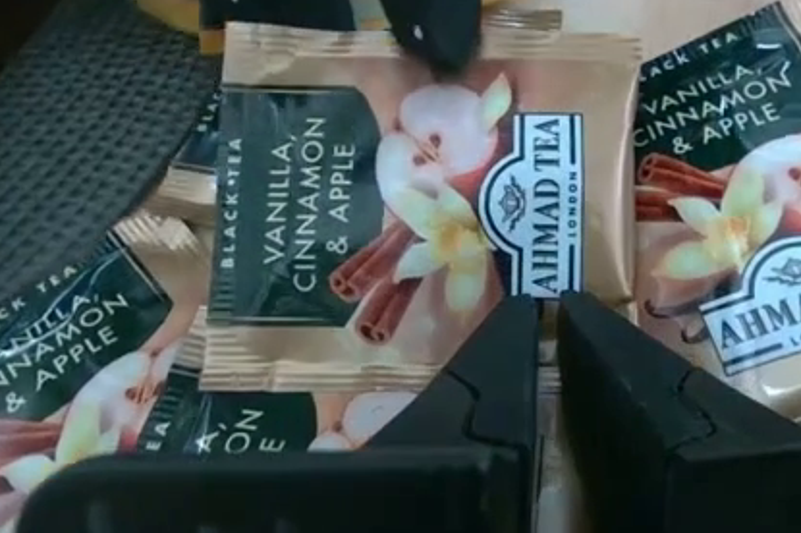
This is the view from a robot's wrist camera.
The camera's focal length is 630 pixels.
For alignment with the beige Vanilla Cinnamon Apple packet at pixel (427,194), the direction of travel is left.
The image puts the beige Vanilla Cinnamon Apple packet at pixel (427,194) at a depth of 4 in.
